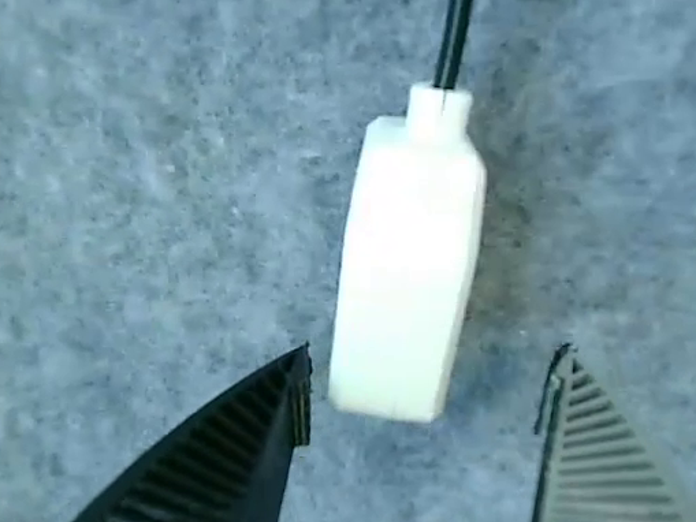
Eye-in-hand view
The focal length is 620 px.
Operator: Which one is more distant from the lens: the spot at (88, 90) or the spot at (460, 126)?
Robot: the spot at (88, 90)
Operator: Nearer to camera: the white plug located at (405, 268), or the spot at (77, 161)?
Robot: the white plug located at (405, 268)
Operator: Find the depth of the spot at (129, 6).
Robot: 0.114 m
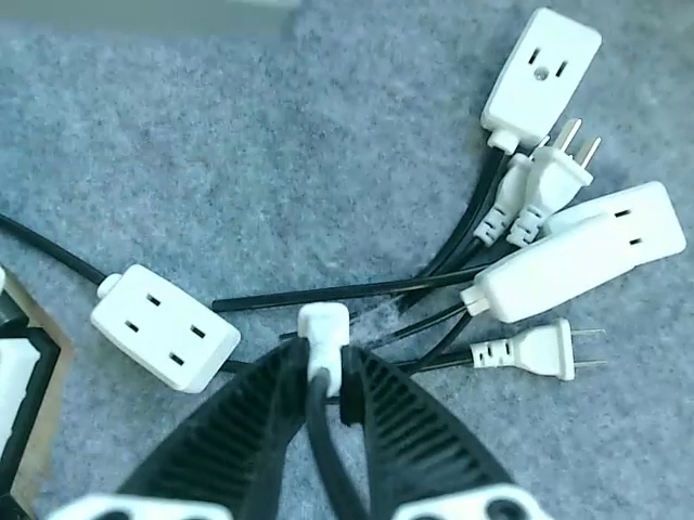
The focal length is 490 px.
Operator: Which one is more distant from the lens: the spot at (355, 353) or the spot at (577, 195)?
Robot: the spot at (577, 195)
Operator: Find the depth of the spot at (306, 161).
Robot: 0.209 m
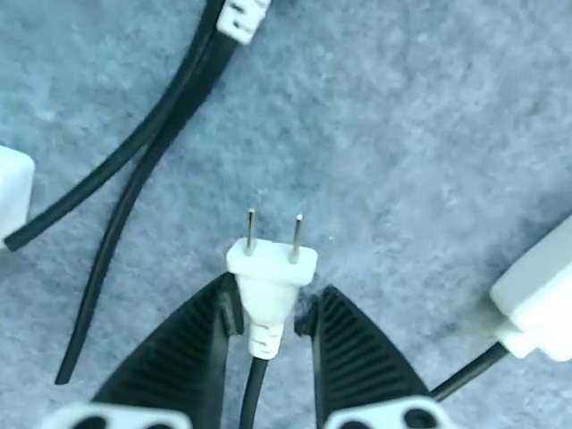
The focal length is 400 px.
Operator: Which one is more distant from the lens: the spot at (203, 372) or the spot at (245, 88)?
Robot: the spot at (245, 88)
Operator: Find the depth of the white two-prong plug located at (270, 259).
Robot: 0.106 m
